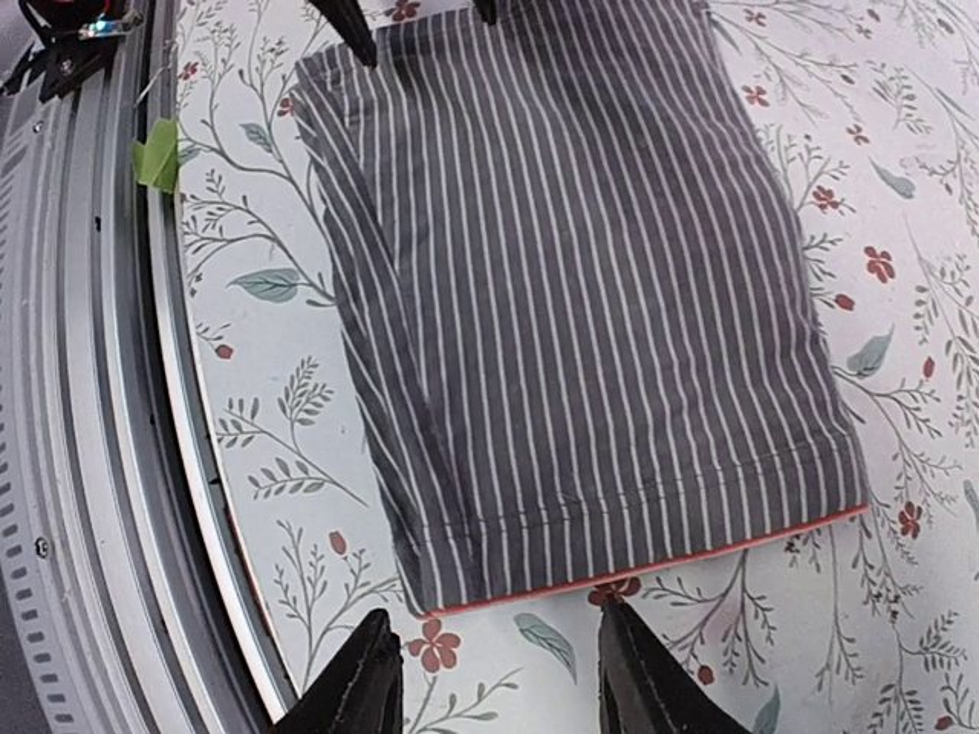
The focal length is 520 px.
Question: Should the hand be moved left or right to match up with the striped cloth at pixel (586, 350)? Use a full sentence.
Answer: To bring the tool in line with the striped cloth at pixel (586, 350), nudge it right.

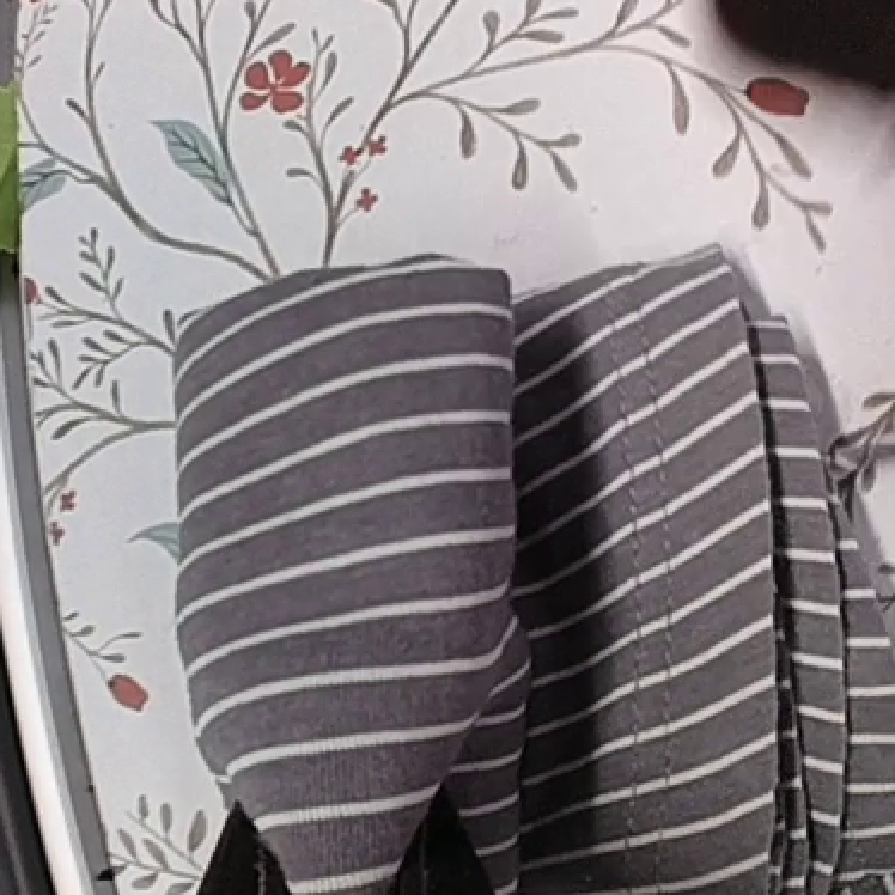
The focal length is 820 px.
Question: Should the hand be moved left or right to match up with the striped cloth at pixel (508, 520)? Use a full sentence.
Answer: To bring the tool in line with the striped cloth at pixel (508, 520), nudge it right.

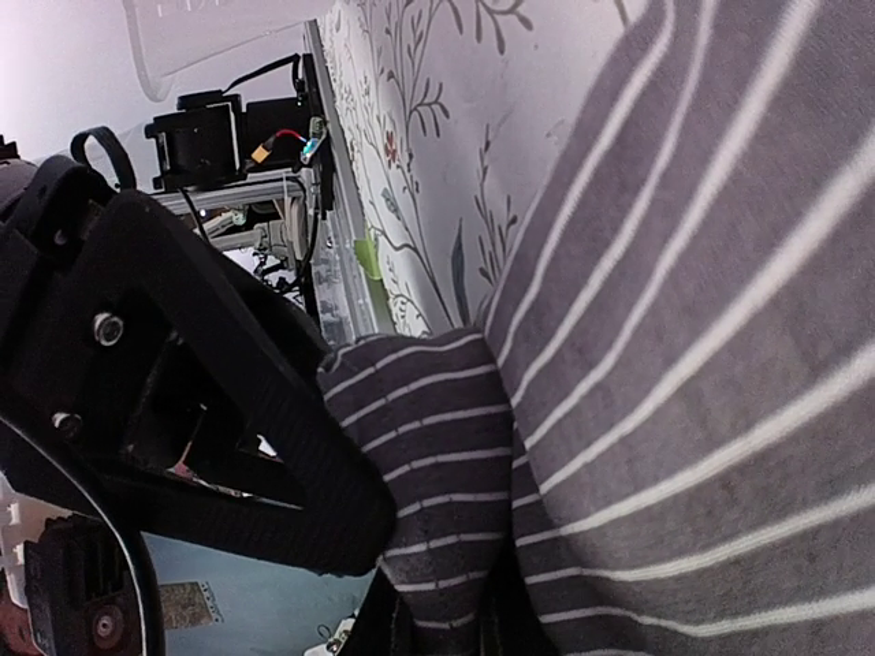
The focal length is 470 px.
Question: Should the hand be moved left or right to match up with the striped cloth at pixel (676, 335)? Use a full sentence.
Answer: To bring the tool in line with the striped cloth at pixel (676, 335), nudge it right.

